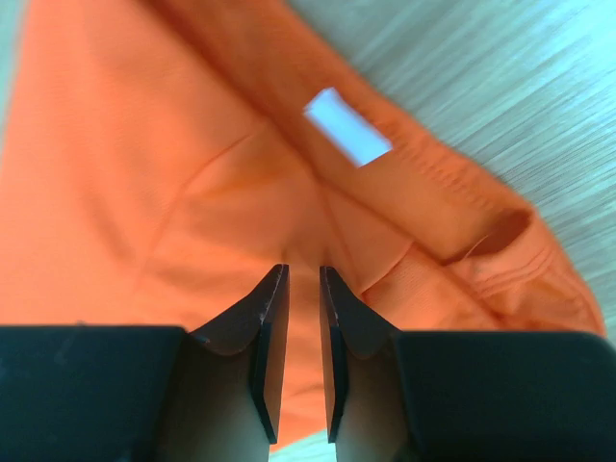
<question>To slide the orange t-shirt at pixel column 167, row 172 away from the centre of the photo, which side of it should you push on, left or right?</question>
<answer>right</answer>
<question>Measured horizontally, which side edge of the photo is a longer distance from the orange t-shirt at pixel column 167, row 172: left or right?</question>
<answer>right</answer>
